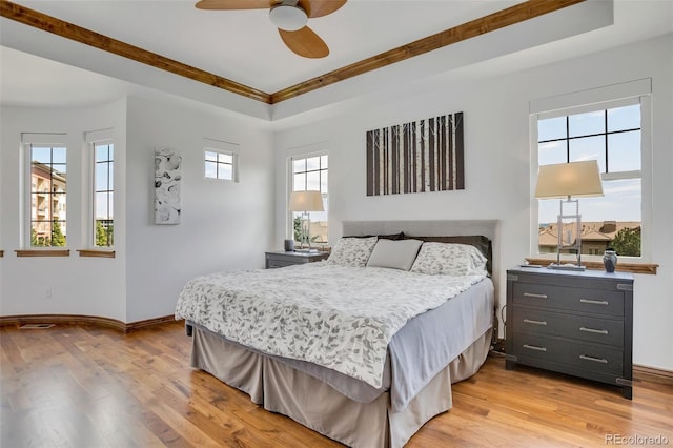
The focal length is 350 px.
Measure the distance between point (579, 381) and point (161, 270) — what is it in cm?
411

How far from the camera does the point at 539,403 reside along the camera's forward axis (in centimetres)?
225

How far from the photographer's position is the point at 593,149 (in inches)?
116

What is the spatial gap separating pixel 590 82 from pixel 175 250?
4.44 metres

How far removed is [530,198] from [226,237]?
142 inches

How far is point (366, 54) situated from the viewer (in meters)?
3.53

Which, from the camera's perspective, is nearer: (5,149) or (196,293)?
(196,293)

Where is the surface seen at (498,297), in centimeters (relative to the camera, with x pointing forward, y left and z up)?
(327, -150, -68)

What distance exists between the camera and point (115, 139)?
13.1 feet

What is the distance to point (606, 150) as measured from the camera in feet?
9.48

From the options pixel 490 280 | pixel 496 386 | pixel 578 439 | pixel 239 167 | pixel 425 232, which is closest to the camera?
pixel 578 439

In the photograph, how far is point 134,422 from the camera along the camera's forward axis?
2.03m

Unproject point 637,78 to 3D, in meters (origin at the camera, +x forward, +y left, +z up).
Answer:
(2.67, -2.28, 1.10)

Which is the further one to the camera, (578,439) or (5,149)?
(5,149)

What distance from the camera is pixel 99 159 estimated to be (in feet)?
13.9

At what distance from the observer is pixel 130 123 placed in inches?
150

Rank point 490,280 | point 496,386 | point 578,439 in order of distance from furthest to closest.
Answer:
point 490,280
point 496,386
point 578,439

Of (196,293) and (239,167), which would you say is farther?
(239,167)

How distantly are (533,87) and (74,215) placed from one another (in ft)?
16.7

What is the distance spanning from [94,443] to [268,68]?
139 inches

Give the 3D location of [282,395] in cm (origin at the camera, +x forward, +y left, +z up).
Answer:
(209, 32, -102)

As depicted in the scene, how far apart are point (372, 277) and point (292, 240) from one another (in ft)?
6.60

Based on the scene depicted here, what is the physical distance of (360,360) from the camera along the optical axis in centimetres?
160
